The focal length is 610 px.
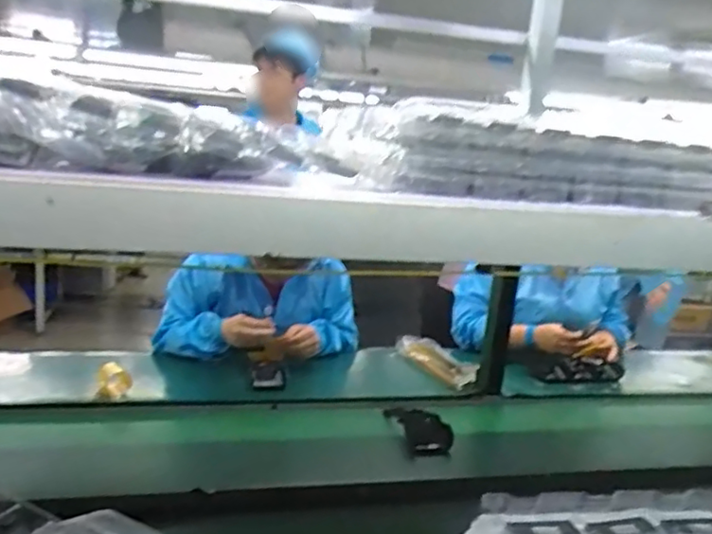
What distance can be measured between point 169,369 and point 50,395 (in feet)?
1.004

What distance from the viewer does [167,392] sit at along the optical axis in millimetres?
1266

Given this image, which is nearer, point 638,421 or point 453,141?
point 453,141

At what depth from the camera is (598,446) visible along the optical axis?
4.150 ft

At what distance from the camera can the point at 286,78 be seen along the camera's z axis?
2.196 m

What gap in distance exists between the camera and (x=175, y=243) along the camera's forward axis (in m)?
0.460

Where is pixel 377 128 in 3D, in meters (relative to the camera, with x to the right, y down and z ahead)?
(0.021, -0.143, 0.631)

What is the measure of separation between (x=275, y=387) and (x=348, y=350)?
0.333m

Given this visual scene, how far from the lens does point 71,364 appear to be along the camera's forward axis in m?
1.304

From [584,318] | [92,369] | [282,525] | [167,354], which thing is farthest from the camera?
[584,318]

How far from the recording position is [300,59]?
2111 mm

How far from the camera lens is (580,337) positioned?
5.086 ft

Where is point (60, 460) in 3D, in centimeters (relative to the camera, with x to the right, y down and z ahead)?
(-49.3, 32.3, 98.3)

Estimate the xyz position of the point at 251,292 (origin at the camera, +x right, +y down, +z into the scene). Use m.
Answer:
(-0.249, 0.060, 1.435)

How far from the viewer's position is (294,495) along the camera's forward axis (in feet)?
2.998

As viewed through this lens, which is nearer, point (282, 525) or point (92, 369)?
point (282, 525)

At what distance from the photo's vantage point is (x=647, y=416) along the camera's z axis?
139.4 cm

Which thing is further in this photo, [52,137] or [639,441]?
[639,441]

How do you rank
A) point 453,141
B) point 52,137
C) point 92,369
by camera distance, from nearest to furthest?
point 52,137 < point 453,141 < point 92,369

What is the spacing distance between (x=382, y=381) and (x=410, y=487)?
48.4cm

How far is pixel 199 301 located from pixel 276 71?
42.16 inches

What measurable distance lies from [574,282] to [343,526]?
1.059 meters

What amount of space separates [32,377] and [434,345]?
961 millimetres
